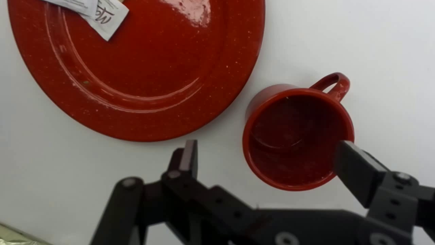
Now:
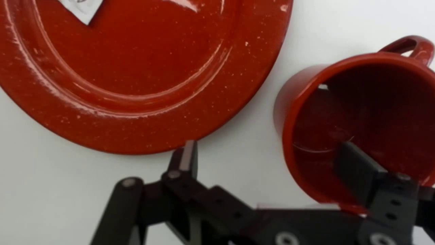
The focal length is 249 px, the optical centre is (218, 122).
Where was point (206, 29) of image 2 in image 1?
[198, 51]
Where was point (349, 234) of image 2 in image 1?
on the gripper
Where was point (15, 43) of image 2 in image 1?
[52, 52]
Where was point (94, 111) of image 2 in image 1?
[109, 107]
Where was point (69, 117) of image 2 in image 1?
[89, 110]
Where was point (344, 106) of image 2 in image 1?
[297, 116]
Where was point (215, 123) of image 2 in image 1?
[201, 122]
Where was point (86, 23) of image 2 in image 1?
[106, 39]
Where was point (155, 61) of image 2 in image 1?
[158, 72]
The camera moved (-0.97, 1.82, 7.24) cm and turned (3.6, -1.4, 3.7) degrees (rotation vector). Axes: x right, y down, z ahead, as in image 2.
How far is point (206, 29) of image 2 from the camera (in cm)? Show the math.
In image 1: (198, 51)
Lens distortion: small
With the camera's turn undone = (198, 51) rotated by (-3.6, 1.4, -3.7) degrees = (200, 69)
Shift in y = 69 - 29 = 40 px
Pixels from centre = 69 - 122 = -53 px
Depth = (focal length × move down - pixels from centre × move ahead) / shift = (249 × 1.82 - (-53) × 7.24) / 40 = (453.18 - (-383.72)) / 40 = 836.9 / 40 = 20.9 cm
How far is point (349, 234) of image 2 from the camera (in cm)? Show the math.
In image 1: it moves with the camera, so can't triangulate
Estimated depth ≈ 8.2 cm
